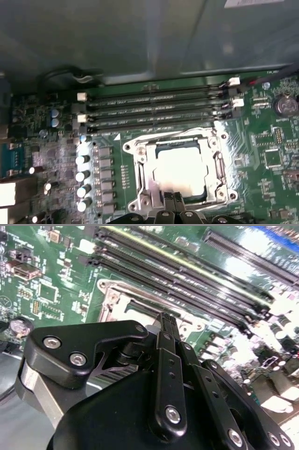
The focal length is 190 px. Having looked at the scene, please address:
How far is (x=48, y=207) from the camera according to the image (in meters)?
0.172

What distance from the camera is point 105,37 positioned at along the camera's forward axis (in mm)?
113

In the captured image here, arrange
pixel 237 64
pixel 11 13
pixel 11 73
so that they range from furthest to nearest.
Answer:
pixel 237 64 → pixel 11 73 → pixel 11 13

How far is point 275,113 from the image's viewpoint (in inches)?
7.25

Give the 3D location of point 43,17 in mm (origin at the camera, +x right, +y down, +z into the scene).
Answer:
(-53, -48, 90)

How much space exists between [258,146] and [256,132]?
0.045ft

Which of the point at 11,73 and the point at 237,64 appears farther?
the point at 237,64

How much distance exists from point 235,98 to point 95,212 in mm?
168

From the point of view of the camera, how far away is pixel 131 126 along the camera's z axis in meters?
0.179

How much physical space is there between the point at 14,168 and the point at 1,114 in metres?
0.053

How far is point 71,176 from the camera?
17.5 centimetres

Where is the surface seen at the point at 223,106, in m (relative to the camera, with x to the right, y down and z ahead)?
(0.073, -0.008, 0.181)

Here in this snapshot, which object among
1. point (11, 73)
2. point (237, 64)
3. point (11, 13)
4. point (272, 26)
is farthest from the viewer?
point (237, 64)

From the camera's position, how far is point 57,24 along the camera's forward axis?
0.316 ft

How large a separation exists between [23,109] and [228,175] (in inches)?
8.43

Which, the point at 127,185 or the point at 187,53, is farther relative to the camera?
the point at 127,185

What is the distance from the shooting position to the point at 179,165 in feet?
0.556

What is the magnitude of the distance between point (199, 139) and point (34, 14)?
0.501 ft

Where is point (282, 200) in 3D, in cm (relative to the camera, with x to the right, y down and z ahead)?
(12.6, 8.2, 17.3)

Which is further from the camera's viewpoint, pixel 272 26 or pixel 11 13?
pixel 272 26

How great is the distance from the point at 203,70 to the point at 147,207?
0.461 feet

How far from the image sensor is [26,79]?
0.510ft

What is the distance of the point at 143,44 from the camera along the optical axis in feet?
0.411
